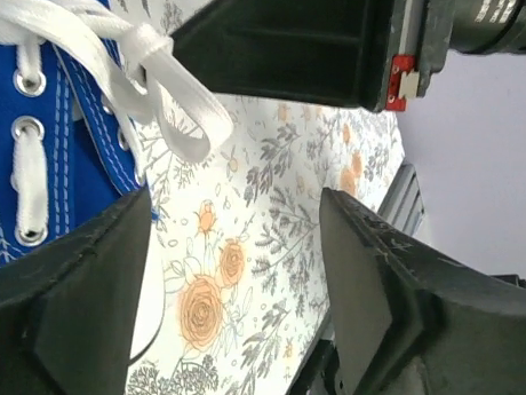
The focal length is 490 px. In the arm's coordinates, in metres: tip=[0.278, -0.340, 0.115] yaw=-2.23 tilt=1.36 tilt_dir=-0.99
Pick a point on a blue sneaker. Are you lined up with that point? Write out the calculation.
Blue sneaker: at (6, 93)
Going straight down, the gripper lands at: (29, 225)
Offset right in the image ≈ -0.046 m
Offset up in the image ≈ 0.031 m
Image right, in the arm's axes = (cos(yaw), sin(yaw)) = (cos(-2.23), sin(-2.23)) = (-0.612, -0.790)
Image up, in the arm's axes = (-sin(yaw), cos(yaw)) = (0.790, -0.612)
Move = offset right · image right + offset up · image up = -0.046 · (-0.612, -0.790) + 0.031 · (0.790, -0.612) = (0.053, 0.017) m
Goal = tip + move = (0.278, -0.340) + (0.053, 0.017) = (0.331, -0.323) m
Distance to move = √(0.053² + 0.017²) = 0.056 m
Lined up (within 0.02 m)? 0.056 ≥ 0.02, so no
